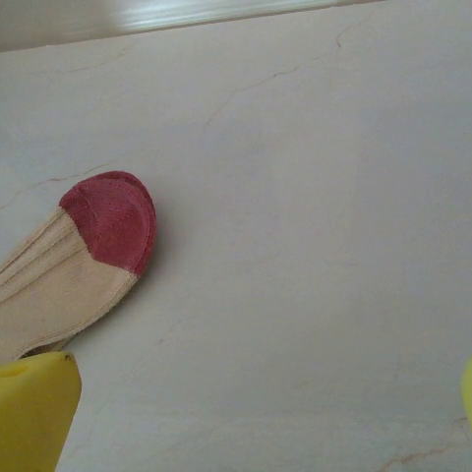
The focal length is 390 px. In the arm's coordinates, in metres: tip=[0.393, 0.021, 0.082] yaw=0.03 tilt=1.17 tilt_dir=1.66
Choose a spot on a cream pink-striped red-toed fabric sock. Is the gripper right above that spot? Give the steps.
Cream pink-striped red-toed fabric sock: pixel (80, 263)
Spot straight below the gripper: (295, 439)
Gap right in the picture: about -0.116 m
Gap up in the picture: about 0.093 m
Picture right, in the arm's axes = (cos(yaw), sin(yaw)) = (cos(0.03), sin(0.03)) = (1.000, 0.030)
Picture up, in the arm's axes = (-sin(yaw), cos(yaw)) = (-0.030, 1.000)
Move = gap right * picture right + gap up * picture up = -0.116 * (1.000, 0.030) + 0.093 * (-0.030, 1.000) = (-0.119, 0.090) m
New position = tip + move = (0.393, 0.021) + (-0.119, 0.090) = (0.274, 0.111) m
Length of the move = sqrt((-0.119)^2 + 0.090^2) = 0.149 m
Lined up (within 0.02 m)? 0.149 >= 0.02, so no
